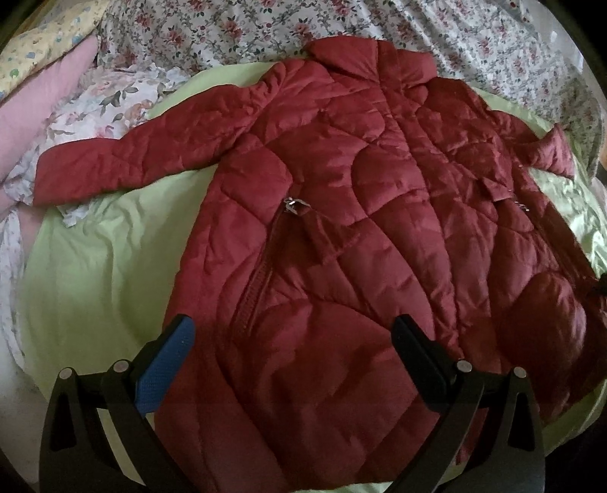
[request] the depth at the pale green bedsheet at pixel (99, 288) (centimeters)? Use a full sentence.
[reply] From the lens, the pale green bedsheet at pixel (99, 288) is about 21.2 centimeters away.
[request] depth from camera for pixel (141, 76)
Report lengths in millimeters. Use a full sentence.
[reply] The depth of pixel (141, 76) is 344 millimeters.
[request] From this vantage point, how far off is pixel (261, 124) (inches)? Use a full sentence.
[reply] The distance from the camera to pixel (261, 124) is 10.5 inches.
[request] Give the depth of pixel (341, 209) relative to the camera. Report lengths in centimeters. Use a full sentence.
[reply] From where the picture was taken, pixel (341, 209) is about 20.2 centimeters away.
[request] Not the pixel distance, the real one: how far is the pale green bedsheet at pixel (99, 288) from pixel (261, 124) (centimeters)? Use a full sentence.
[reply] The distance from the pale green bedsheet at pixel (99, 288) to pixel (261, 124) is 29.0 centimeters.
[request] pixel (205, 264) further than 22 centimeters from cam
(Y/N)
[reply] N
